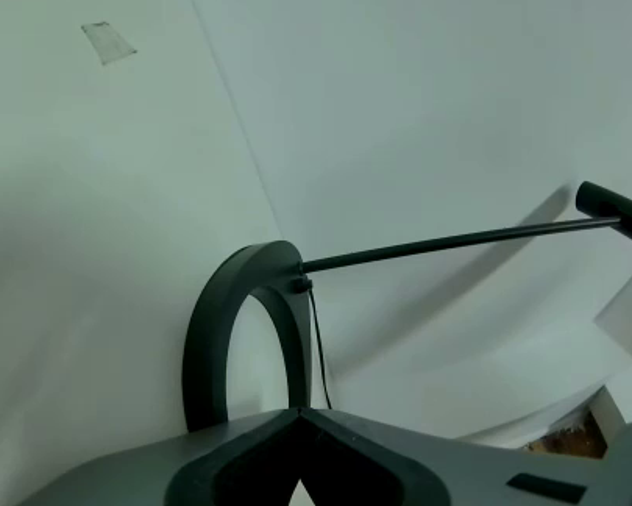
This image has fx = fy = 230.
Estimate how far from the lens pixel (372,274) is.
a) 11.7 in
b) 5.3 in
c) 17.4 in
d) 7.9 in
a

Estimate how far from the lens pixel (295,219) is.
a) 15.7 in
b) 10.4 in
b

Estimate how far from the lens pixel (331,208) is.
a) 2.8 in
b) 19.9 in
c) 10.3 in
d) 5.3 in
c

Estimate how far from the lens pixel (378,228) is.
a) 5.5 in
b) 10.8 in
b

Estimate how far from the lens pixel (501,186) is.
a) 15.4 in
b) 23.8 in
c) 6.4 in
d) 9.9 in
d

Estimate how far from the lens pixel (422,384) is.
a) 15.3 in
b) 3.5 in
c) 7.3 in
a

